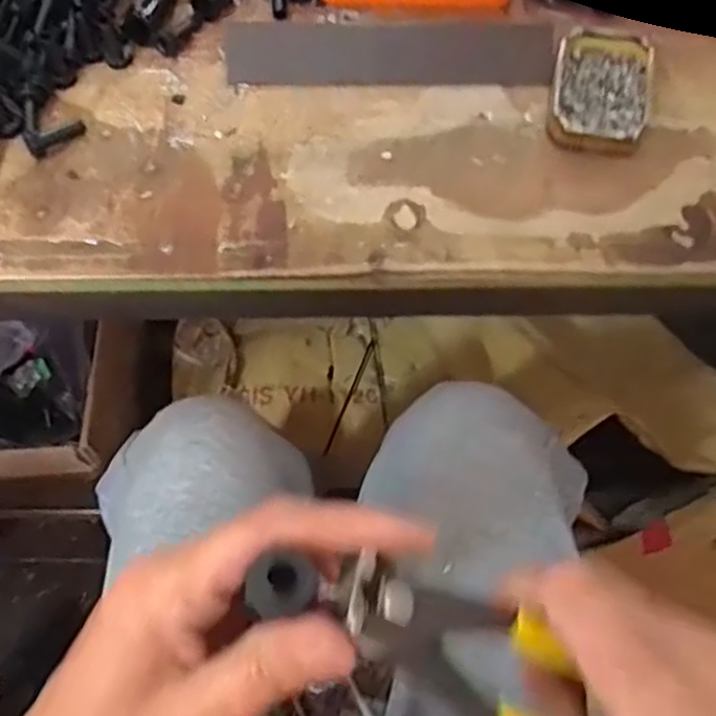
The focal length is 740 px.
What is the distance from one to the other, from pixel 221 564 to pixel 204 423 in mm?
279

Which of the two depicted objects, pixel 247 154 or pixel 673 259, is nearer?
pixel 673 259

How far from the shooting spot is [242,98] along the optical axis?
0.498m

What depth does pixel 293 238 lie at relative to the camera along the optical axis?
1.467 feet

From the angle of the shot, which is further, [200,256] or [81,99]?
[81,99]

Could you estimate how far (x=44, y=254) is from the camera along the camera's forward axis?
450mm

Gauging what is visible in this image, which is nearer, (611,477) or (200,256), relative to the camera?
(200,256)

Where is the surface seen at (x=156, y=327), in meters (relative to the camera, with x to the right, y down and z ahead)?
(-0.357, -0.055, 1.306)

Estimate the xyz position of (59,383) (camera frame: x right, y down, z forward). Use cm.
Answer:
(-40.5, 3.5, 99.9)

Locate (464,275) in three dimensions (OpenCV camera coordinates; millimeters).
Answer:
(63, -49, 436)

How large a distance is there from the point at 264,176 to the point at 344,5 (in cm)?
16.1

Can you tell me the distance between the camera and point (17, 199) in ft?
1.534

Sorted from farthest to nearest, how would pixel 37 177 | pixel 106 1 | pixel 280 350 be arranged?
1. pixel 280 350
2. pixel 106 1
3. pixel 37 177

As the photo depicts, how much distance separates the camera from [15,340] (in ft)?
3.311

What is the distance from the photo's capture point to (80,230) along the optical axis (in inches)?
17.91

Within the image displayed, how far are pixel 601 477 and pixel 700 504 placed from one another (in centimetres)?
16.6

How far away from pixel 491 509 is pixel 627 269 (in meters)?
0.159

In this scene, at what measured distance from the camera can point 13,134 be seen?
48.6 centimetres

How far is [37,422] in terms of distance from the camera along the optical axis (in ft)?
3.232

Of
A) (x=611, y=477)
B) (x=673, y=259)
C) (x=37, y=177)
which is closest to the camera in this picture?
(x=673, y=259)

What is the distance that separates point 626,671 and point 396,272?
27.6cm

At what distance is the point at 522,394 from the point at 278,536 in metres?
0.675

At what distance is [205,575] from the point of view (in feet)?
0.686
